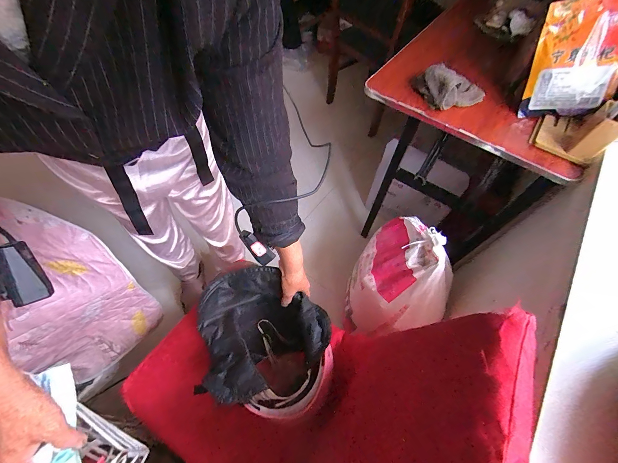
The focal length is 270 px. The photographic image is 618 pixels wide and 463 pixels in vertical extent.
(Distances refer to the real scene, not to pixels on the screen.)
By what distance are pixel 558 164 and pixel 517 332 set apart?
1.854ft

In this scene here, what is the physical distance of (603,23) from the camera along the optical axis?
19.85 inches

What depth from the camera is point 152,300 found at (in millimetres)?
855

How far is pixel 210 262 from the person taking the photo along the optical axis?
3.622 feet

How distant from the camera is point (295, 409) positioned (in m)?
0.47

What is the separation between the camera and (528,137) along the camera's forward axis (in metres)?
0.66

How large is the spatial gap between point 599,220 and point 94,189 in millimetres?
1419

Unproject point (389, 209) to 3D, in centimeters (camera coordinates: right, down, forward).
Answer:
(37.9, -10.2, 126.6)

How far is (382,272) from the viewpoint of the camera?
32.46 inches

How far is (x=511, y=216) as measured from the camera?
0.77m

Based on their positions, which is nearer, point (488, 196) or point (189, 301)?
point (488, 196)

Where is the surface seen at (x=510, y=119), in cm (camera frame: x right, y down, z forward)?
(52.0, -29.0, 69.2)

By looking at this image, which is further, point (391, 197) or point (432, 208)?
point (391, 197)

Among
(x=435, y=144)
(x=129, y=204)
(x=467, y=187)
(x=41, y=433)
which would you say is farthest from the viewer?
(x=467, y=187)

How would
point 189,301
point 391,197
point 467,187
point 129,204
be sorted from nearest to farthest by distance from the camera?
point 129,204 → point 467,187 → point 189,301 → point 391,197

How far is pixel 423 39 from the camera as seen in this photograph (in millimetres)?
842

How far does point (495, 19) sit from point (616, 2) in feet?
1.11

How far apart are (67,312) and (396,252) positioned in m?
0.81

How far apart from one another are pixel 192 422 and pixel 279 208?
1.760 ft

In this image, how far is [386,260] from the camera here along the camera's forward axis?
81.0cm

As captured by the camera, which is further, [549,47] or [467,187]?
[467,187]

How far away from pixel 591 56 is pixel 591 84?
61 mm

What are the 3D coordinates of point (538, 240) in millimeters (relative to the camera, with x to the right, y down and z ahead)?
(564, 22, 660)
